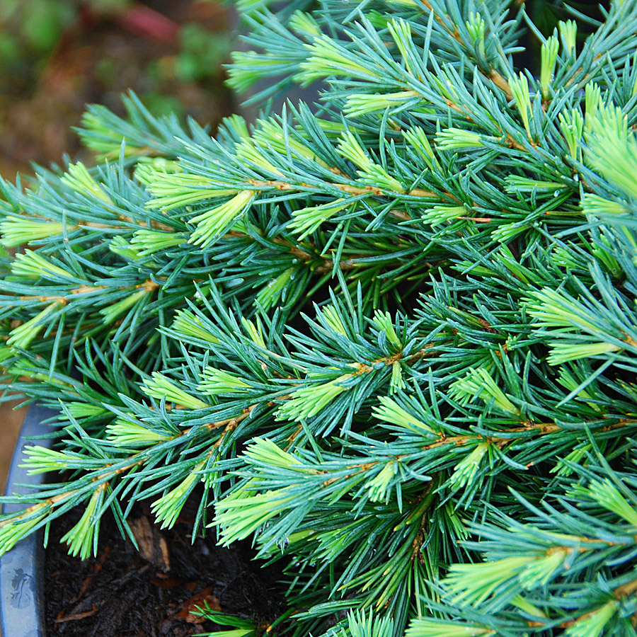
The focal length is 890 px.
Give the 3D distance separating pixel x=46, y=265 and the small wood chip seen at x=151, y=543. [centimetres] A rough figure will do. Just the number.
11
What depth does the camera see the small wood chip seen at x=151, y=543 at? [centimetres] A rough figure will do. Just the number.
32
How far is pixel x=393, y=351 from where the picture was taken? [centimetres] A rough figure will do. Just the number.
27
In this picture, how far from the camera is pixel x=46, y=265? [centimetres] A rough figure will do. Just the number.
30
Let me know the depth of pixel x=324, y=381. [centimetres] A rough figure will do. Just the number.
26
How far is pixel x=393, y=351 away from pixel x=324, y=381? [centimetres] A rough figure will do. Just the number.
2
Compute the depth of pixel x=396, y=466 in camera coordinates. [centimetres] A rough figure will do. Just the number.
24
